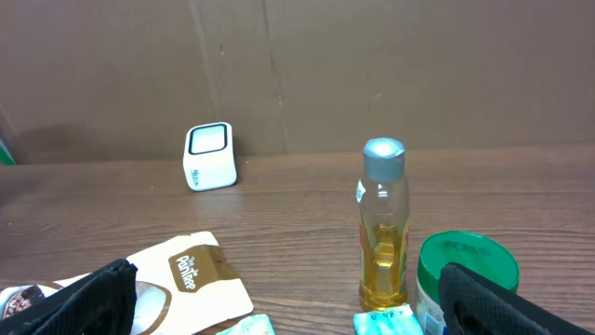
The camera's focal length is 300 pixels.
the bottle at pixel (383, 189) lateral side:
right
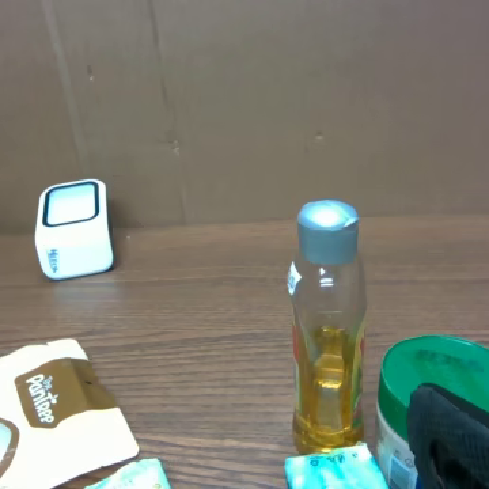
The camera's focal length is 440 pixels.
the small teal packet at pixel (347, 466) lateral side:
right
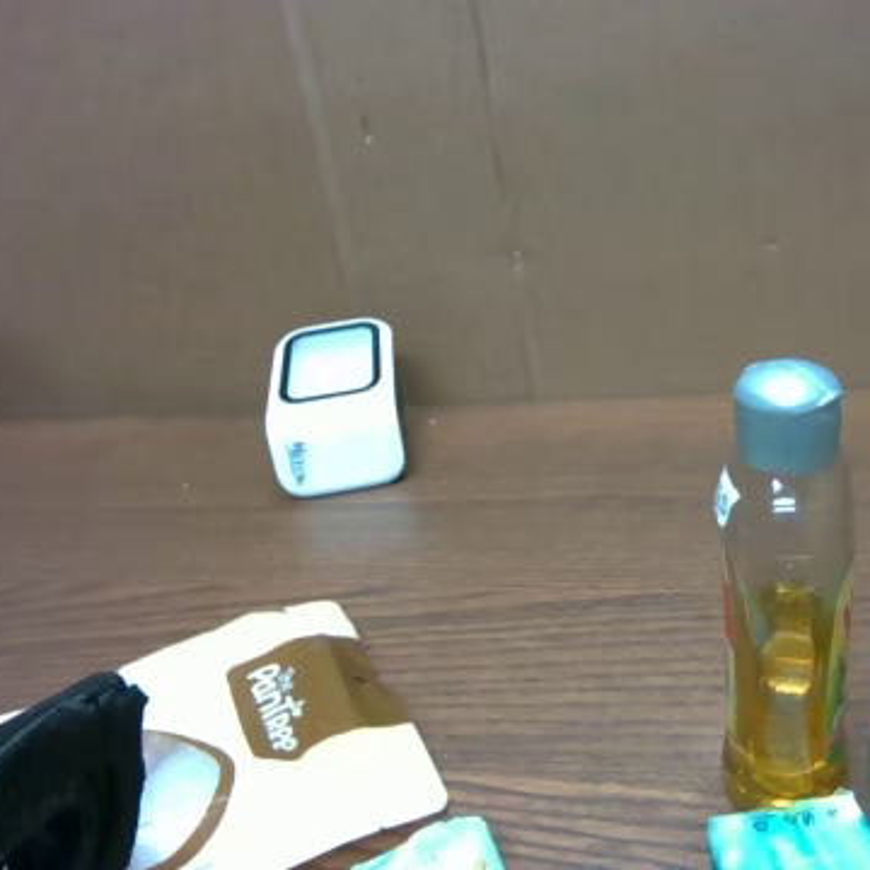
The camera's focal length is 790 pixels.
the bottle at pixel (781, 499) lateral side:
right
